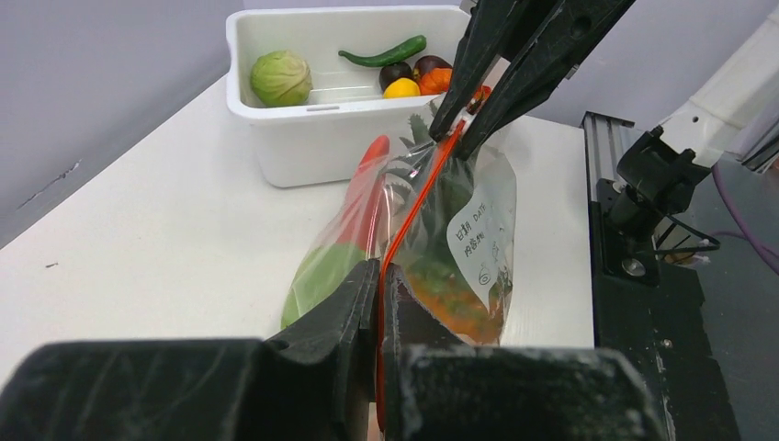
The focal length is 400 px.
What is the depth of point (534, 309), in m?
0.480
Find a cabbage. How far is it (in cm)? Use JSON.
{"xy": [282, 86], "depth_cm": 63.9}
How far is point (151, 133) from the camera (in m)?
0.638
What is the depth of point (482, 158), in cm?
24.3
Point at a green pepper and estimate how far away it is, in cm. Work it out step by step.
Location: (412, 46)
Edge pixels: (350, 61), (425, 46)
Size in the image = sqrt((425 - 350)^2 + (61 - 46)^2) = 76 px
Physical size ≈ 14.3 cm
Depth = focal length * physical size / size in the image = 400 * 14.3 / 76 = 75.3 cm
